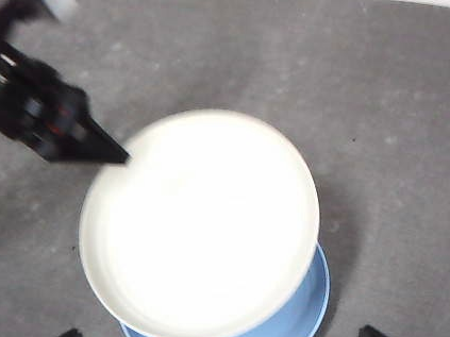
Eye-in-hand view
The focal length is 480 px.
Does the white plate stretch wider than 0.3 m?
no
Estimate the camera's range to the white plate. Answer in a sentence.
From the viewpoint of this photo, the white plate is 0.390 m away.
